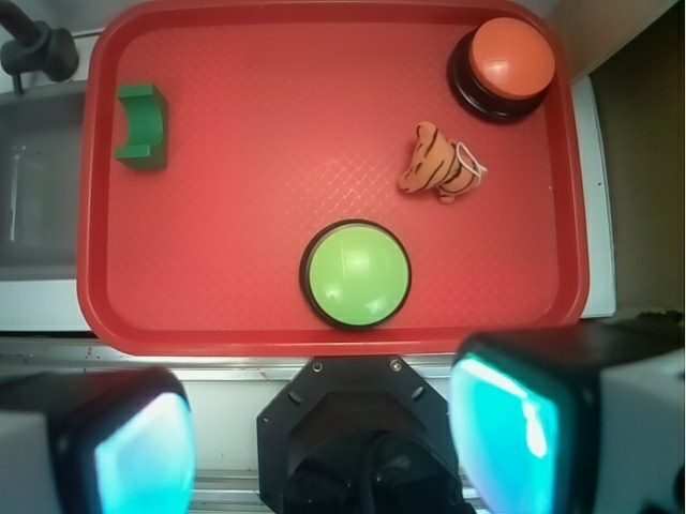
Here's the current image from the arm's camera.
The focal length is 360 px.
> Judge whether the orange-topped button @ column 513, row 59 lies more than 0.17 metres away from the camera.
yes
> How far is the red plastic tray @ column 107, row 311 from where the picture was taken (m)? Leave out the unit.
0.278
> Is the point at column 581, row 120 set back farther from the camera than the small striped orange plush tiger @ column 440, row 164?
yes
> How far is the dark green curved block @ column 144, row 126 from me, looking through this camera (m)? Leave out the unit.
0.282
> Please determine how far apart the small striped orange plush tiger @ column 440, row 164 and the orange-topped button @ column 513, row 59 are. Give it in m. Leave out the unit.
0.117
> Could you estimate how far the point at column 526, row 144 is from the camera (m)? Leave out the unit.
0.295
